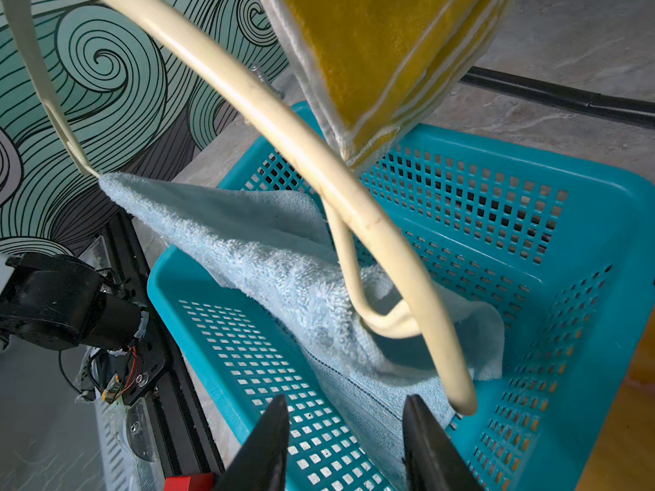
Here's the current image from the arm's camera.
* **point [337, 392] camera distance:** 26.3 cm
* **camera-to-point [151, 383] distance:** 37.6 cm
* **farther from camera (point [376, 459] vs point [325, 469]):** point [376, 459]
* **camera proximity point [421, 100] vs point [20, 331]:** point [421, 100]
* **point [421, 100] / point [325, 469] distance:** 24.1 cm
